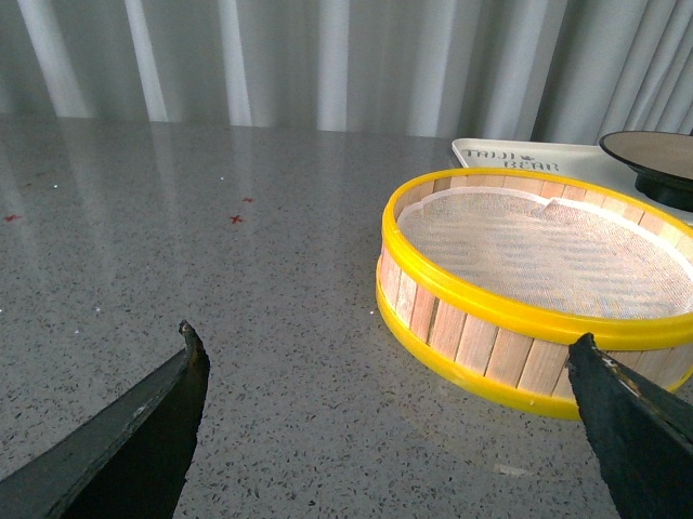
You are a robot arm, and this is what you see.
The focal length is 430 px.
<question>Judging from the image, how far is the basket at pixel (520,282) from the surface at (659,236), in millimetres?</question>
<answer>124 millimetres.</answer>
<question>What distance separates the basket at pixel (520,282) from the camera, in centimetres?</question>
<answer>30.4 centimetres.</answer>
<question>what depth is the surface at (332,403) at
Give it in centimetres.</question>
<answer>24.2 centimetres.</answer>
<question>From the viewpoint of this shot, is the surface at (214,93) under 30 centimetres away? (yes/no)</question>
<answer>No.</answer>
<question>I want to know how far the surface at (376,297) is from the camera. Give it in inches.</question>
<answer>12.9 inches.</answer>
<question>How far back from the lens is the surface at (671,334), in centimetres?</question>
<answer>21.2 centimetres.</answer>
